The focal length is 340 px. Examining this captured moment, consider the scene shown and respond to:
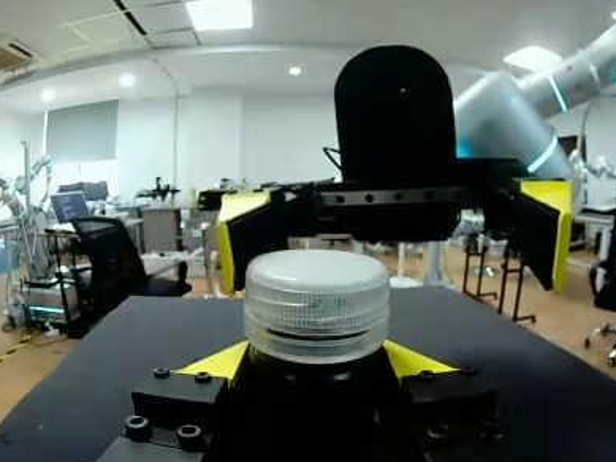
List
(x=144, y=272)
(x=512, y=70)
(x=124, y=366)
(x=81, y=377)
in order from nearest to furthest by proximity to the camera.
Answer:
(x=81, y=377) < (x=124, y=366) < (x=144, y=272) < (x=512, y=70)

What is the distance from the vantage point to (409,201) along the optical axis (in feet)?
0.55

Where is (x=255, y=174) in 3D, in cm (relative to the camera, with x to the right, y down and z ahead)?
(-61.1, -65.4, 385.9)

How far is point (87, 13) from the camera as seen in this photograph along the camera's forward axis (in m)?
1.75

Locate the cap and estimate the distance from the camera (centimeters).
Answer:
[317, 301], 7.4 centimeters

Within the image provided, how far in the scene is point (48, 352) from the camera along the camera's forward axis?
147.9cm

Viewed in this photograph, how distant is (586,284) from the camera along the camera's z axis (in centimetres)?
282.0

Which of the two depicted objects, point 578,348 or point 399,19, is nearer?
point 578,348

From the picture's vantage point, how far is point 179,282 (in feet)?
4.86

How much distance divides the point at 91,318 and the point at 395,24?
3.31m

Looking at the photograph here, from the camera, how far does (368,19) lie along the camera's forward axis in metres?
2.40

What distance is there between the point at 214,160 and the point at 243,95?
0.87 m

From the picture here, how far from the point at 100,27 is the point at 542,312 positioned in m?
4.51

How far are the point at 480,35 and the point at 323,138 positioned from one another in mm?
2172

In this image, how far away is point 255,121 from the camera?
12.513ft

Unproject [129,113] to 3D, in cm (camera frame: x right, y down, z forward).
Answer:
(-227.0, -146.8, 362.9)

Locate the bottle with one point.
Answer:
(317, 458)

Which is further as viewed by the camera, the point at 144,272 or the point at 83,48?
the point at 83,48

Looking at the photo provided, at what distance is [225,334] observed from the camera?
1.570ft
